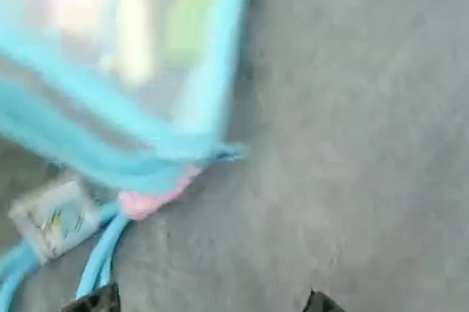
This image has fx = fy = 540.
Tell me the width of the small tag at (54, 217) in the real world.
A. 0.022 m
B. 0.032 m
B
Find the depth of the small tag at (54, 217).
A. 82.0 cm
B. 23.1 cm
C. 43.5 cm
B
